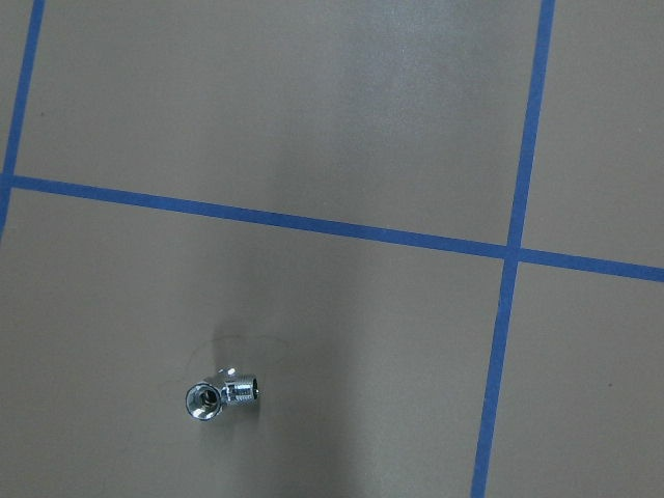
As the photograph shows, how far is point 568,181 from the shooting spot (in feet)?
1.173

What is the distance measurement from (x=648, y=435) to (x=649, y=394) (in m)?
0.029

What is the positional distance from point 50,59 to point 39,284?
7.23 inches

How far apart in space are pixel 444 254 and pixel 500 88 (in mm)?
133

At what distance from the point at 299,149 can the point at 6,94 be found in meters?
0.247

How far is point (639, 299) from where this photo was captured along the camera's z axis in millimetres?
351

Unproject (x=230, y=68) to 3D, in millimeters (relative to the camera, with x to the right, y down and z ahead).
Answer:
(-80, -141, 379)

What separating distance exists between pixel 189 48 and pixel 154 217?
138mm

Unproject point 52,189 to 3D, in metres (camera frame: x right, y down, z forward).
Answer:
(-0.225, -0.047, 0.385)

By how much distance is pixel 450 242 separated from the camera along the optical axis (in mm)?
362

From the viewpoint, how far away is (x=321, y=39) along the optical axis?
0.375 meters

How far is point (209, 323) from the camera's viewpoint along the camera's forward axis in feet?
1.221

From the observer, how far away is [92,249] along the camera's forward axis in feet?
1.249

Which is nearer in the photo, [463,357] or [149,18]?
[463,357]

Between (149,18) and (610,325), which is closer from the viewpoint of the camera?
(610,325)

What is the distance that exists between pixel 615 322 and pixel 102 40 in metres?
0.455

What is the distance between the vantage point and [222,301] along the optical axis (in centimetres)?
37.2

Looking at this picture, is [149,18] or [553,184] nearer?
[553,184]

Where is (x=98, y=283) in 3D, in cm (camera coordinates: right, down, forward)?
(-18.6, 2.9, 37.9)

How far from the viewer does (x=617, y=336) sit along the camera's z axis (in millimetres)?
351

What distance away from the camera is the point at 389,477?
0.358 m
